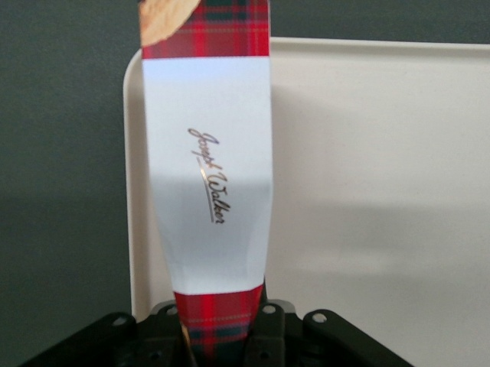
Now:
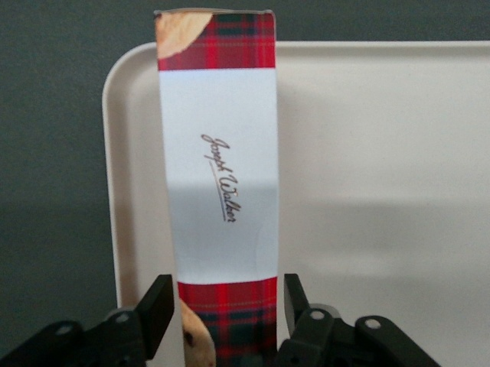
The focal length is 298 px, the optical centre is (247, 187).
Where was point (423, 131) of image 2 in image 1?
[414, 126]
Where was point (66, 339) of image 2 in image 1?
on the gripper
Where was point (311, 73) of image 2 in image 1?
[314, 68]
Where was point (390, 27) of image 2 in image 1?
[389, 28]
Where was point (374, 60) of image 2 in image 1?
[372, 58]
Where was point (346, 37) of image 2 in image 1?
[348, 35]
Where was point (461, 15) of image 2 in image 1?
[454, 20]
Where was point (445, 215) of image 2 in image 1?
[432, 204]
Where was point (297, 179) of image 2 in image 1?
[297, 166]
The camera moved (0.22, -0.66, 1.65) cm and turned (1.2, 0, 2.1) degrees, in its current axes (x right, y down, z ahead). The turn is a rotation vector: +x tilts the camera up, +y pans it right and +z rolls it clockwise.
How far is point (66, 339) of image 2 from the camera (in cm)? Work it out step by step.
Match in image 1: it moves with the camera, so can't triangulate
Depth ≈ 9.9 cm
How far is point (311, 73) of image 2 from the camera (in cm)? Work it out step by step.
Match in image 1: (314, 68)
Lens distortion: small
Without the rotation = (314, 68) rotated by (-1.2, 0, -2.1) degrees = (309, 73)
Shift in x = 309 - 311 = -2 px, too small to triangulate
Depth ≈ 17.7 cm
